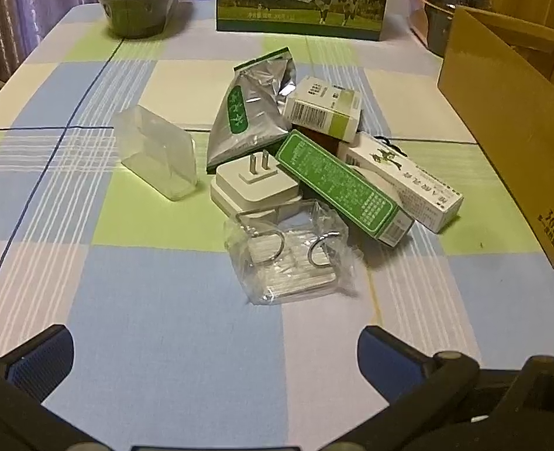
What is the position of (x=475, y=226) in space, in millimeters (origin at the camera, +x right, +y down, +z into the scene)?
(192, 1, 391)

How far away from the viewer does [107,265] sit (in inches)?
12.40

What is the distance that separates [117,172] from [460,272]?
32.5 cm

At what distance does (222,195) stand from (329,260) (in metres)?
0.105

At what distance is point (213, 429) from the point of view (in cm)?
23.8

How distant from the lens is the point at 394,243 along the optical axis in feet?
1.126

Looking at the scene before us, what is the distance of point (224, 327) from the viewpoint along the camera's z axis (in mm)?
290

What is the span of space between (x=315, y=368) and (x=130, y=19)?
562 millimetres

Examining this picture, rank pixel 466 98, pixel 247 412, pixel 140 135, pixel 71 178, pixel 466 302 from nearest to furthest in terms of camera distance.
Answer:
pixel 247 412 < pixel 466 302 < pixel 140 135 < pixel 71 178 < pixel 466 98

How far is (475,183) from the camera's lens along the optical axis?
1.445 feet

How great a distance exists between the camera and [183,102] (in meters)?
0.494

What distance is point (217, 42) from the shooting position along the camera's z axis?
0.624 m

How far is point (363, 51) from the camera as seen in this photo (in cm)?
65.4

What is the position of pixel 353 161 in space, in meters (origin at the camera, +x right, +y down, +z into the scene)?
(0.075, -0.061, 0.419)

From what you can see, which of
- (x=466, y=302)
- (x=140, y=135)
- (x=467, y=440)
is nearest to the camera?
(x=467, y=440)

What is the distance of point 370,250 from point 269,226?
87 millimetres

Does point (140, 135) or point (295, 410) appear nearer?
point (295, 410)

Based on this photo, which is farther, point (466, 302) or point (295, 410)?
point (466, 302)

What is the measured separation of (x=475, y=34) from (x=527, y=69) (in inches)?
4.70

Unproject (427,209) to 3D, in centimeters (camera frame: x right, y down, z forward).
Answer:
(13.4, -1.3, 37.2)

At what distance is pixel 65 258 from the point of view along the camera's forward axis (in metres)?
0.313

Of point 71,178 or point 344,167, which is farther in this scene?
point 71,178

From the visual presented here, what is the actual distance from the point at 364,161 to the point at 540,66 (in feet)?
1.363
